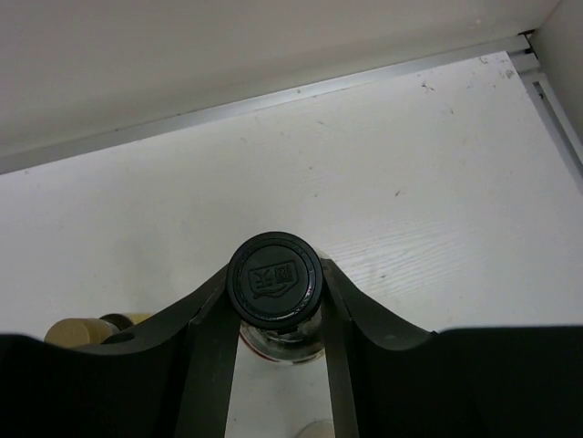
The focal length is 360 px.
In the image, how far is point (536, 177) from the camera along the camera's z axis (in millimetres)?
385

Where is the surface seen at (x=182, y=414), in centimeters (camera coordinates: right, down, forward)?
(-2.1, 3.7, 6.9)

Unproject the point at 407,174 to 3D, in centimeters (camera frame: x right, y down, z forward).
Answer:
(12.5, -5.1, 38.9)

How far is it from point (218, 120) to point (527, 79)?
37.4cm

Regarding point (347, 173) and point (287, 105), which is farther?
point (287, 105)

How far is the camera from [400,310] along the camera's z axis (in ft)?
1.147

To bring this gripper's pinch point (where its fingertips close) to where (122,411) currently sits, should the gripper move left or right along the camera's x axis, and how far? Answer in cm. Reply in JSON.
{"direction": "left", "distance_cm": 2.0}

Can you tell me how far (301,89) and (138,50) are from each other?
0.595ft

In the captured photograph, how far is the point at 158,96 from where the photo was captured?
396 mm

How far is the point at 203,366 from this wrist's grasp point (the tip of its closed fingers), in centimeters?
6.9

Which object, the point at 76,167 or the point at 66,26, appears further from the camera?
the point at 76,167

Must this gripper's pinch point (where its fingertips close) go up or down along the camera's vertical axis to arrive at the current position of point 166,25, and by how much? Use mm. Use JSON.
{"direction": "up", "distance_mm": 192}

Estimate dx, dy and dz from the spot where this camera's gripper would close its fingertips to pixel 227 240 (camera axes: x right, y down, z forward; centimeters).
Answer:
(-6.4, 0.0, 22.4)

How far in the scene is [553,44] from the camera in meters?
0.437

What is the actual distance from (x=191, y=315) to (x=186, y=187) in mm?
323

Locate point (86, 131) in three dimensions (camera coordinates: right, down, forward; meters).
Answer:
(-0.242, -0.106, 0.416)

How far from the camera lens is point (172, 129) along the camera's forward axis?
1.360 feet

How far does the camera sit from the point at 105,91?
1.211ft

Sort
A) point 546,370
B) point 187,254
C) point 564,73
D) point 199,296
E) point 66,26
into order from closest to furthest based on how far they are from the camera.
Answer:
point 546,370
point 199,296
point 66,26
point 187,254
point 564,73

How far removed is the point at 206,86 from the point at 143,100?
7.2 centimetres

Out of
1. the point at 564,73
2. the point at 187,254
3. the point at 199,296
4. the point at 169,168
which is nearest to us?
the point at 199,296

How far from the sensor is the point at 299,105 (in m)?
0.418

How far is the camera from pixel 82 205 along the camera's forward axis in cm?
39.0

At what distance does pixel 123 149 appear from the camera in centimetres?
40.8

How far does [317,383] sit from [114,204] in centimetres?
28.1

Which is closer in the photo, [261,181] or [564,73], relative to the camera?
[261,181]

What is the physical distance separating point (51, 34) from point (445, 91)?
0.399 meters
